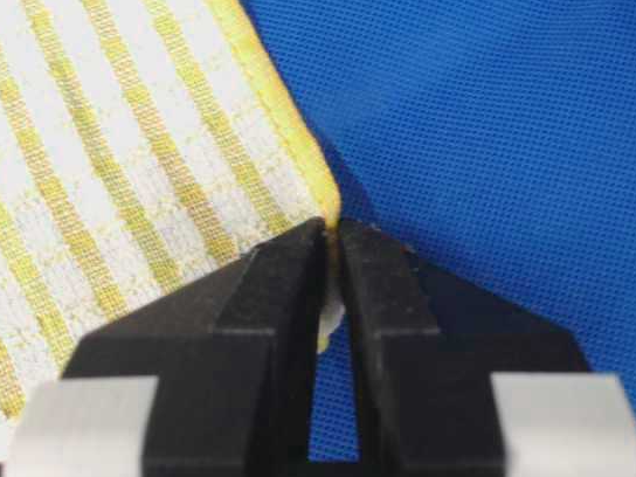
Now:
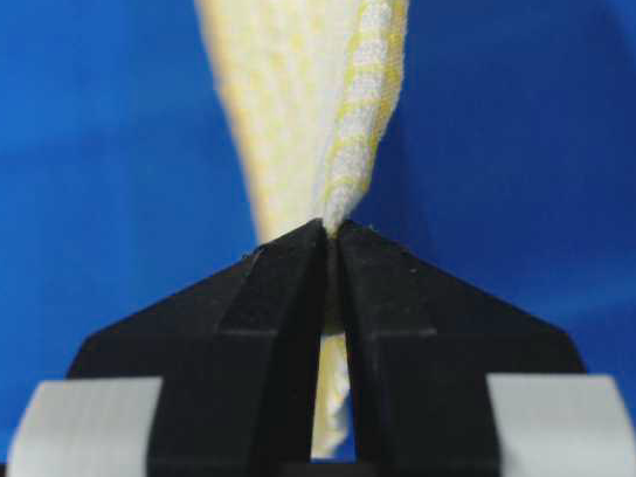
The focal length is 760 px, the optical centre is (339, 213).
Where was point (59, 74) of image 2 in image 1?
out of view
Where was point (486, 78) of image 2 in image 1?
out of view
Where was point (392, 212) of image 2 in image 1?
out of view
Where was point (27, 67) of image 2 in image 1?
out of view
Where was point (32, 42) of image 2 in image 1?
out of view
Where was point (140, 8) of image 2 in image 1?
out of view
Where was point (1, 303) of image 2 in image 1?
out of view
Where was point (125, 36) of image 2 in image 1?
out of view
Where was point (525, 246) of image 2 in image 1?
out of view
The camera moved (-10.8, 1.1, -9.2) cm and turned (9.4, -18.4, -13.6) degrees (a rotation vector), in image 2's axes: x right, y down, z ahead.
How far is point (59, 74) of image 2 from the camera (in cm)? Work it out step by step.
Match in image 1: out of view, so can't triangulate
Depth ≈ 36.3 cm
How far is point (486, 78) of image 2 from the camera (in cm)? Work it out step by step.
Match in image 1: out of view, so can't triangulate
Depth ≈ 31.1 cm
